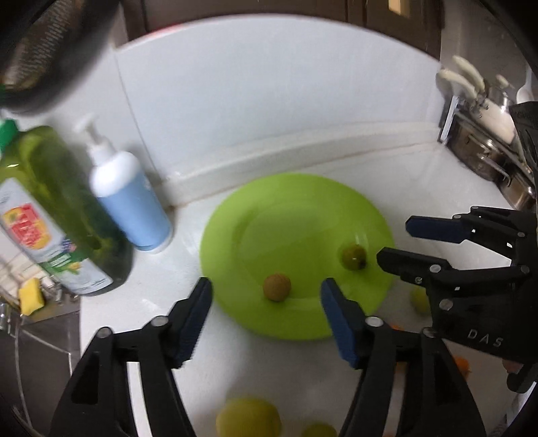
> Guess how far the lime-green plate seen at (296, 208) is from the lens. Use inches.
The depth is 10.5 in.
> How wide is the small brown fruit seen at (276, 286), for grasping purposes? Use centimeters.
Maybe 2.6 cm.
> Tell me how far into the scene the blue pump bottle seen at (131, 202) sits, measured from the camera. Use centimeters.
17.6 cm or so.
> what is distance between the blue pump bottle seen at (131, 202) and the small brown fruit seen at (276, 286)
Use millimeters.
Approximately 166 mm.
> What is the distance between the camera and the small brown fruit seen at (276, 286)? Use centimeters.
The depth is 17.9 cm.
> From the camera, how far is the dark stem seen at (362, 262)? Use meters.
About 0.188 m from the camera.
